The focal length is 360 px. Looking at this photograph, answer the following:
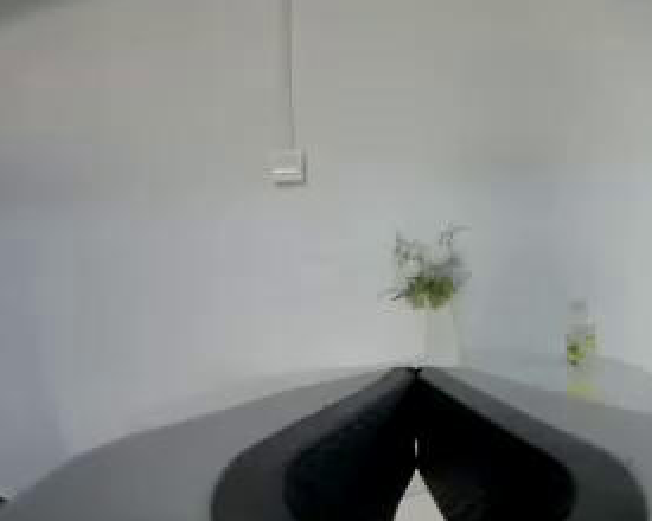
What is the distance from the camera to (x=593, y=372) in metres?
0.60

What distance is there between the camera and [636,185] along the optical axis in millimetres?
880

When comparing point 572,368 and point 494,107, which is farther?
point 494,107

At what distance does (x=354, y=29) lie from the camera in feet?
3.12

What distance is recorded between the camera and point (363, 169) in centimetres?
97.7

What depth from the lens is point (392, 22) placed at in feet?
3.07

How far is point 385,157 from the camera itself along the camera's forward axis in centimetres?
96.8

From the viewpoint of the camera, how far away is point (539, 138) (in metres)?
0.91

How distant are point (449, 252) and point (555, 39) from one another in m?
0.89

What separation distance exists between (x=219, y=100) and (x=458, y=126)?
2.351ft

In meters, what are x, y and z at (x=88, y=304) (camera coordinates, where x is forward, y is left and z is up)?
(1.102, 0.750, -0.154)

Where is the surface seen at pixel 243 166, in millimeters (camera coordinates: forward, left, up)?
(1014, 242, 260)

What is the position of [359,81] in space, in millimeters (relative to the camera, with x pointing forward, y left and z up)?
(960, -81, 520)

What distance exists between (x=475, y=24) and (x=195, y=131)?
3.056 ft

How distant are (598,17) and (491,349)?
48.87 inches

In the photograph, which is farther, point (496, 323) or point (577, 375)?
point (496, 323)

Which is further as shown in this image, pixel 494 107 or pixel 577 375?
pixel 494 107

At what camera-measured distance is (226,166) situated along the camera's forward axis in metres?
1.02

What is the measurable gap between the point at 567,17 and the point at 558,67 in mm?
225

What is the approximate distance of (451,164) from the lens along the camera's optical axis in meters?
0.95

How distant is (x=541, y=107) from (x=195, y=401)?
4.569 feet
